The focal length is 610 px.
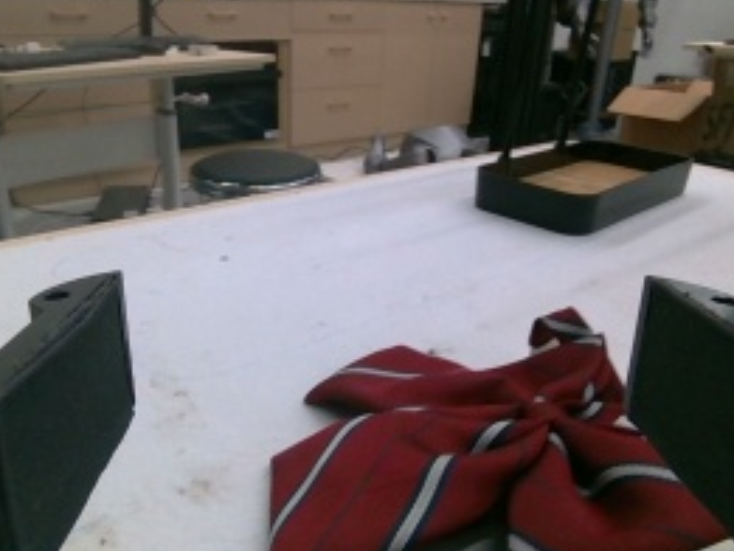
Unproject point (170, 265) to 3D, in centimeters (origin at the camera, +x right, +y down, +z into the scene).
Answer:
(-12.0, -0.6, 36.2)

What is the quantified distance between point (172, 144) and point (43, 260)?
174.3cm

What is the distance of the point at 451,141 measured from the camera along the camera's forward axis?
100.49 inches

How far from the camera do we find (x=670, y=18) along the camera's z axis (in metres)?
3.66

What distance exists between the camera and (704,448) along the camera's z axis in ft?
0.28

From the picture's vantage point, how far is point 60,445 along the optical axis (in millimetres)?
72

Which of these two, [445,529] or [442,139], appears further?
[442,139]

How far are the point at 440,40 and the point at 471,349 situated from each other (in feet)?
11.06

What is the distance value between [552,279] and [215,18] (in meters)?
2.57

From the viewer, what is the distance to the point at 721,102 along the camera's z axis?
2211 millimetres

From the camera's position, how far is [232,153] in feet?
5.10

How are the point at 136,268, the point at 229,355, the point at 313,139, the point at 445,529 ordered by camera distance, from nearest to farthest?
the point at 445,529
the point at 229,355
the point at 136,268
the point at 313,139

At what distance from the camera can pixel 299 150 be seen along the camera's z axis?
3.08 m

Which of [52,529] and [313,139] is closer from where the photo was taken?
[52,529]

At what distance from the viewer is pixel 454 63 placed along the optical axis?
3.49 meters

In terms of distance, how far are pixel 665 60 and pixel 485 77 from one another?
1070mm

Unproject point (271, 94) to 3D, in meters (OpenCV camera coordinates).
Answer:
(-0.463, -0.870, 2.898)

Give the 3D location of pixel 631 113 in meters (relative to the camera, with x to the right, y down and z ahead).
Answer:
(0.910, -0.561, 2.187)

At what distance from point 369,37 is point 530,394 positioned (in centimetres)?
313.4

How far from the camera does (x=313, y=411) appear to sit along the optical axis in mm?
241

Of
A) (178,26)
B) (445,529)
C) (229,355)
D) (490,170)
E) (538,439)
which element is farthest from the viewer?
(178,26)

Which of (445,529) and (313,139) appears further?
(313,139)

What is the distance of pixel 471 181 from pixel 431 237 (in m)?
0.15
